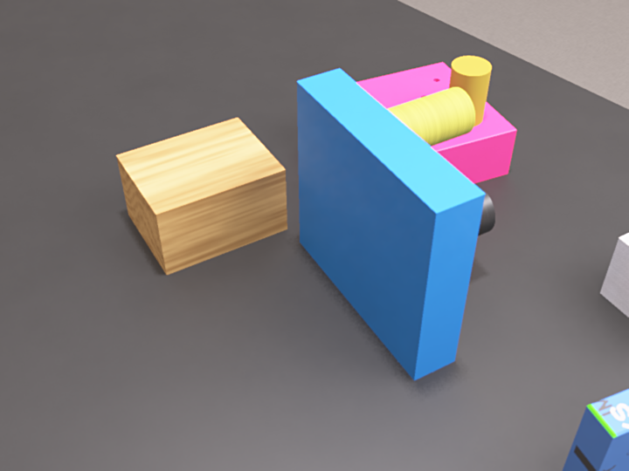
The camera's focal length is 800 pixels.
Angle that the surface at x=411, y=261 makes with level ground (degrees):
90 degrees
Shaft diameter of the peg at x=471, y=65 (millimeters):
23 mm
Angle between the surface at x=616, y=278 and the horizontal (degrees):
90 degrees
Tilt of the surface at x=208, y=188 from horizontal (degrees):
0 degrees
